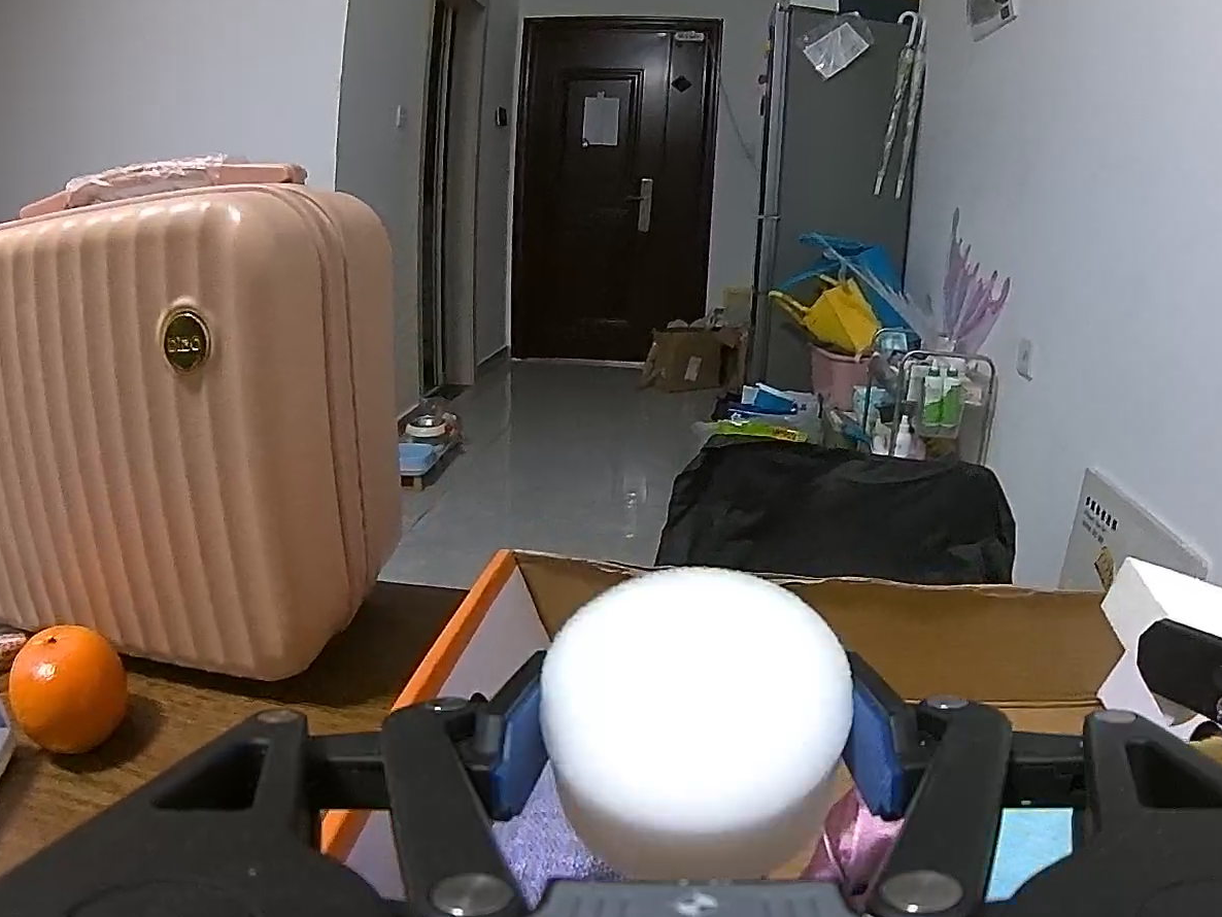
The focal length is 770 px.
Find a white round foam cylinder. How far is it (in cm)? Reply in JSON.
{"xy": [697, 710], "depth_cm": 12.2}
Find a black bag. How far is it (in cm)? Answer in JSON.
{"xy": [839, 514], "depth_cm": 111.1}
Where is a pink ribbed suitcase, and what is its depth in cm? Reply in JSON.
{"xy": [148, 411], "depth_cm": 27.2}
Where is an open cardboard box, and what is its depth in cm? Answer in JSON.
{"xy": [962, 627], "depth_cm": 35.3}
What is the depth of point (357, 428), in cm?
35.3
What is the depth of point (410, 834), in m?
0.07
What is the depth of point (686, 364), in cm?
407.8
